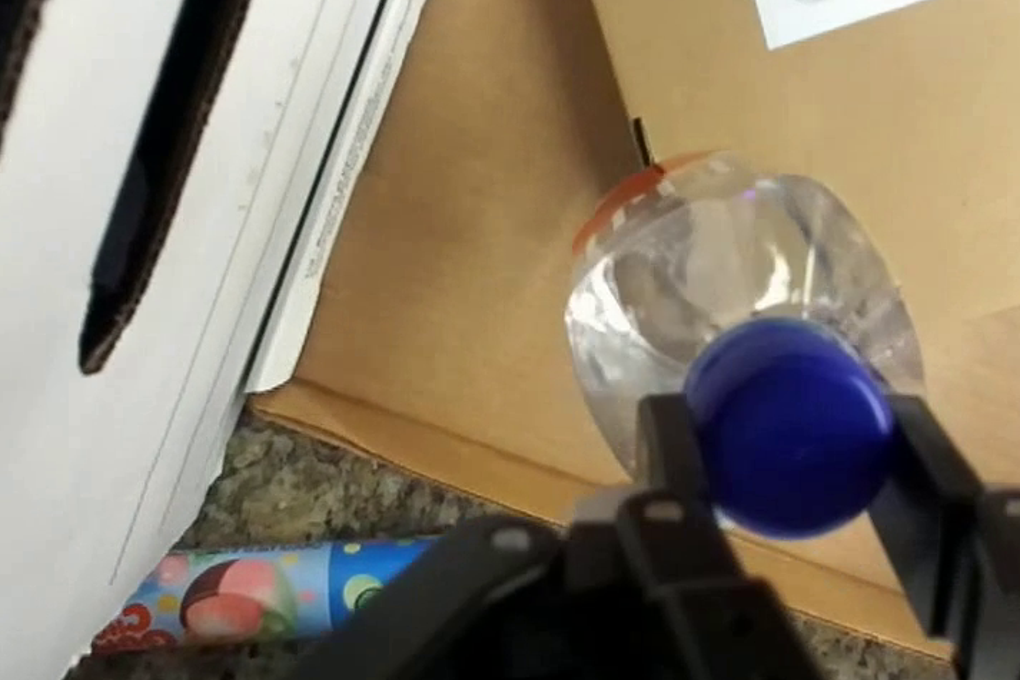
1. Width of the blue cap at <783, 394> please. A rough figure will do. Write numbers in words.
Three centimetres
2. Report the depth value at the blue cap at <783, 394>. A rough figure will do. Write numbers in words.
Fifteen centimetres
